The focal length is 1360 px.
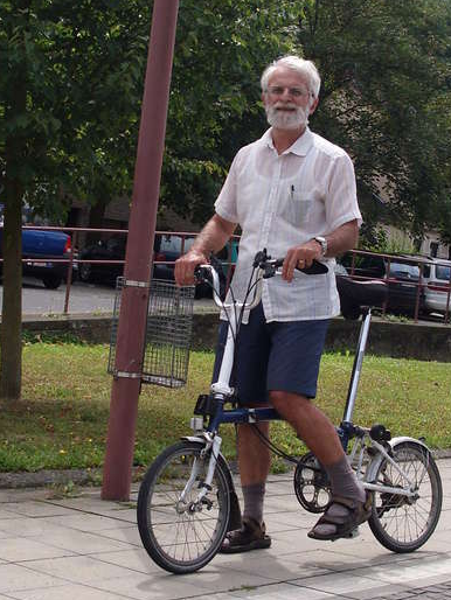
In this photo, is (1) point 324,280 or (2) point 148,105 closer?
(1) point 324,280

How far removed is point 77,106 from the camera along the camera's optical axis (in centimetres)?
1081

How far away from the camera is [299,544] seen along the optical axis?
682cm

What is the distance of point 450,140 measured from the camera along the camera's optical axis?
47.1 metres

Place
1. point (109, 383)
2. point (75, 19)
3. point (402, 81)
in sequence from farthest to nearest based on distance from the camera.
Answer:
point (402, 81)
point (109, 383)
point (75, 19)

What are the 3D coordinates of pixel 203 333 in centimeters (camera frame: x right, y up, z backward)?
(-33, -51, -2103)

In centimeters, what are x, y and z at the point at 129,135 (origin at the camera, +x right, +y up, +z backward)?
(-82, 140, -1156)

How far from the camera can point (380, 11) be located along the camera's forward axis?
4525 cm

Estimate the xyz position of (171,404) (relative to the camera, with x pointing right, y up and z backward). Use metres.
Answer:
(-0.52, -1.01, -13.13)

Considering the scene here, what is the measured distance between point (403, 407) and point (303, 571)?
30.6 ft

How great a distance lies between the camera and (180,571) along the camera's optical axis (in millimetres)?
5751

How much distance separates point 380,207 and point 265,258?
134 ft

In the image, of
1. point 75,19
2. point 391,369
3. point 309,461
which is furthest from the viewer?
point 391,369

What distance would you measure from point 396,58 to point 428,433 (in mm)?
33557

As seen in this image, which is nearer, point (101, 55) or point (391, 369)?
point (101, 55)

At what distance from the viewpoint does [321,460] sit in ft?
20.5

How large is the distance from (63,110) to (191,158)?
4.11m

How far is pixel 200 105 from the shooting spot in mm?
11400

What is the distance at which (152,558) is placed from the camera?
5620mm

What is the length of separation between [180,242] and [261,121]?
13069mm

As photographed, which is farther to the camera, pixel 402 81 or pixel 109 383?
pixel 402 81

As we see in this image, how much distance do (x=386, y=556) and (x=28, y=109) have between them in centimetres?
532

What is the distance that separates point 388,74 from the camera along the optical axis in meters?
45.1
